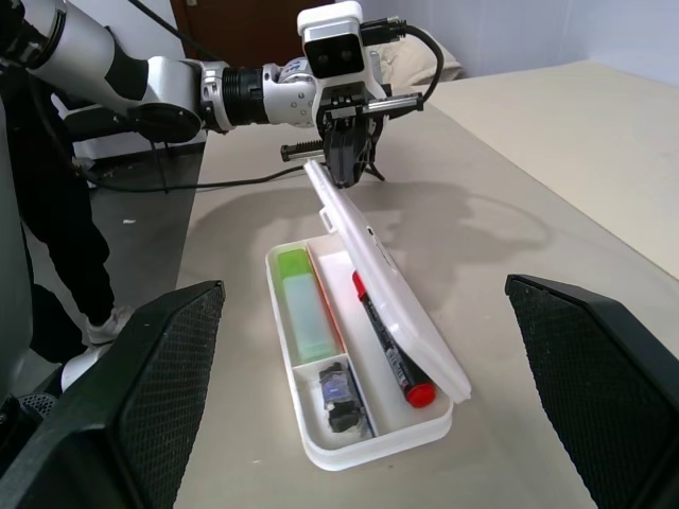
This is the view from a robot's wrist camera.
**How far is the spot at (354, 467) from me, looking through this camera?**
21.7 centimetres.

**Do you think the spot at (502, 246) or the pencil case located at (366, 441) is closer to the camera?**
The pencil case located at (366, 441).

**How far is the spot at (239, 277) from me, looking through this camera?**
36.0 centimetres.

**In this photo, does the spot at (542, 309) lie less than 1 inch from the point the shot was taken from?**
No.

